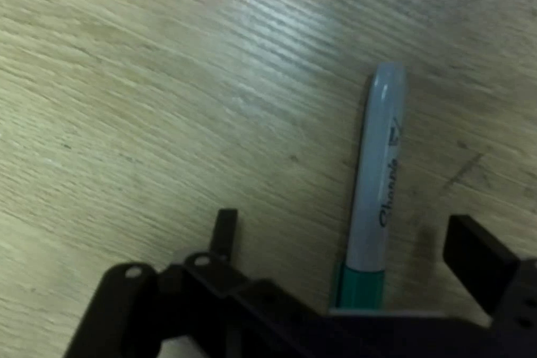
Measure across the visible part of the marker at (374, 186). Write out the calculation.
Actual span ≈ 1.6 cm
Opposite edges: (355, 184), (394, 189)
Span in the image = √((394 - 355)² + (189 - 184)²) = 39 px
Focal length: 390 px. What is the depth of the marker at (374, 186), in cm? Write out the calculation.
Depth = focal length · actual span / span in the image = 390 · 1.6 / 39 = 16.0 cm
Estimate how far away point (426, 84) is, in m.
0.17
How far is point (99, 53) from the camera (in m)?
0.18
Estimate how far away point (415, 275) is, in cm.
18.1
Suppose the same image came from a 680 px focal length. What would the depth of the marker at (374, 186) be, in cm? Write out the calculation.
Depth = focal length · actual span / span in the image = 680 · 1.6 / 39 = 27.9 cm
